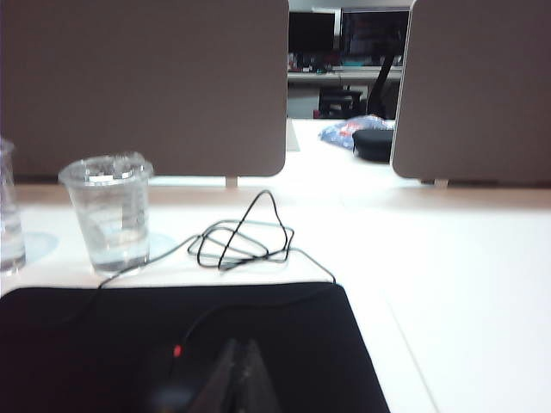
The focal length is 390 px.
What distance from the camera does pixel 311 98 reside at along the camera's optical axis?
11.916ft

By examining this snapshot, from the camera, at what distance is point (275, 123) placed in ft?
2.274

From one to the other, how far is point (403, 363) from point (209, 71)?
52.8cm

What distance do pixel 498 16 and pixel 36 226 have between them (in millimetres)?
777

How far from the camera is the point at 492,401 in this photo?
305 mm

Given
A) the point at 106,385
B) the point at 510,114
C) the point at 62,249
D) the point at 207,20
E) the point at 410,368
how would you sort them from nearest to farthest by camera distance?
the point at 106,385, the point at 410,368, the point at 62,249, the point at 207,20, the point at 510,114

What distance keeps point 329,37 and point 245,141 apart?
352.0cm

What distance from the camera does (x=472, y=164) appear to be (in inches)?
28.79

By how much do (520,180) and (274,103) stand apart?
0.489m

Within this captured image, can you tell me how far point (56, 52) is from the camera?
25.08 inches

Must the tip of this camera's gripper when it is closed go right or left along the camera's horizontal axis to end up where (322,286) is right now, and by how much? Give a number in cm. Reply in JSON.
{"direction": "right", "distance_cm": 5.6}

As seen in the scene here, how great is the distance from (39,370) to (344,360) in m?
0.249

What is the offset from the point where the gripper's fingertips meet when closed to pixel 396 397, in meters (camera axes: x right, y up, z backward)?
(0.100, -0.113, -0.212)

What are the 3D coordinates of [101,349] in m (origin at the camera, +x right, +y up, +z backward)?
(-0.154, -0.124, -0.338)

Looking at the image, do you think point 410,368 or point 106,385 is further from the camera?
point 410,368

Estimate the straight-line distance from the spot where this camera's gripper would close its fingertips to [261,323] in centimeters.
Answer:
28.9

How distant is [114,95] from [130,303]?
16.26 inches

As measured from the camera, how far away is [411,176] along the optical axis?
2.433ft

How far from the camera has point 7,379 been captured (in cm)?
30.3

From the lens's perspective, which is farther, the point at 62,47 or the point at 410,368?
the point at 62,47

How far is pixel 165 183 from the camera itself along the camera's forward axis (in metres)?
0.757

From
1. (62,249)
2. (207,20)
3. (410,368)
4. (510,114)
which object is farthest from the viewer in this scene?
(510,114)

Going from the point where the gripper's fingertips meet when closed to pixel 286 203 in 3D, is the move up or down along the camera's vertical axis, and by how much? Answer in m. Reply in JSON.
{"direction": "up", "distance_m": 0.040}

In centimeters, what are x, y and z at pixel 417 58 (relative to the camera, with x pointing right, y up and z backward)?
(22.7, 24.3, -64.9)

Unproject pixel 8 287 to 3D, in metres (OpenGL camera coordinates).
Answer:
(-0.300, -0.091, -0.432)

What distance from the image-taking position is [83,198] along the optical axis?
1.365 feet

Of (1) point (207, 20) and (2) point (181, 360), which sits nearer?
(2) point (181, 360)
